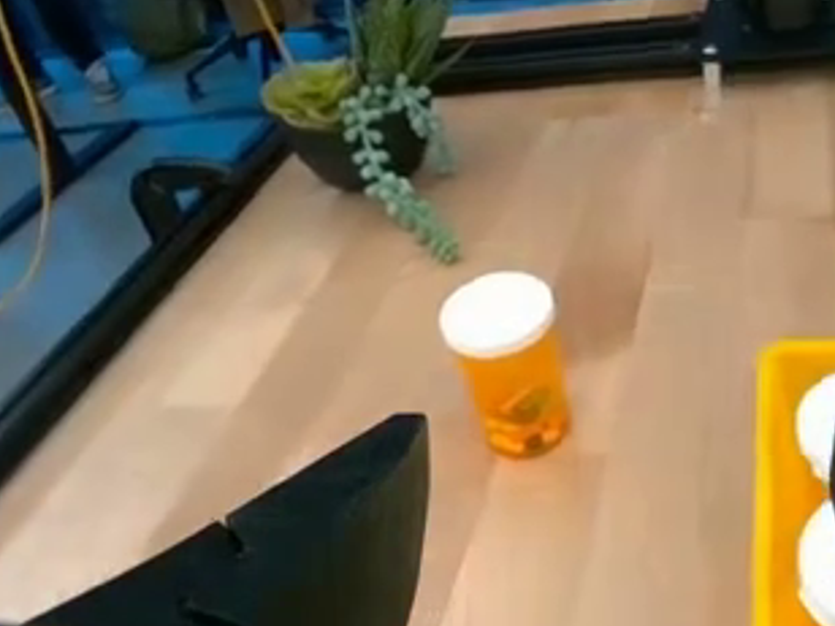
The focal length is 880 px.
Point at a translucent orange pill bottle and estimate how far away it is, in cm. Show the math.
Pixel: (497, 315)
Opposite edges: (492, 275), (516, 455)
Size in pixels = √((516 - 492)² + (455 - 275)²) = 182 px
Physical size ≈ 7.7 cm
Depth = focal length · physical size / size in pixels = 880 · 7.7 / 182 = 37.2 cm
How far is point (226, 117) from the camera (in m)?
3.153
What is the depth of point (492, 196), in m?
0.559
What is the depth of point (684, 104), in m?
0.610
